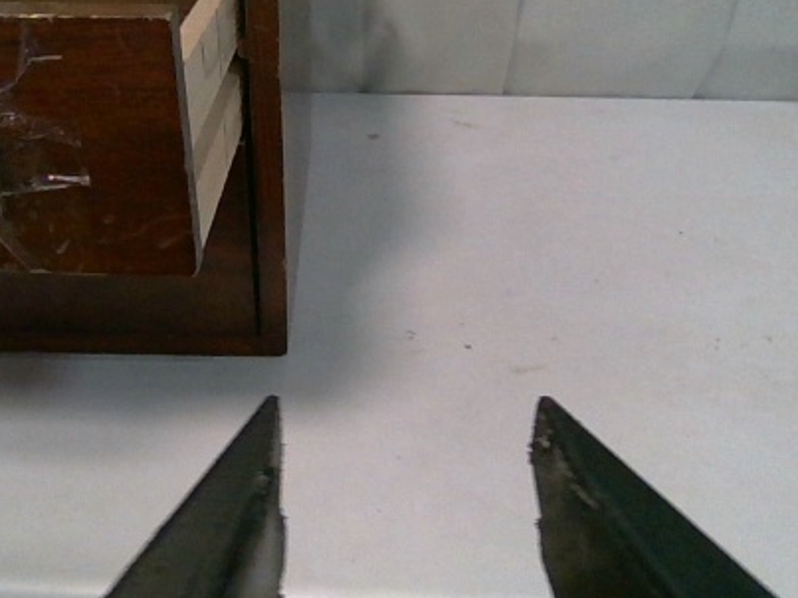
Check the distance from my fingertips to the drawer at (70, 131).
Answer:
Looks like 14.2 cm.
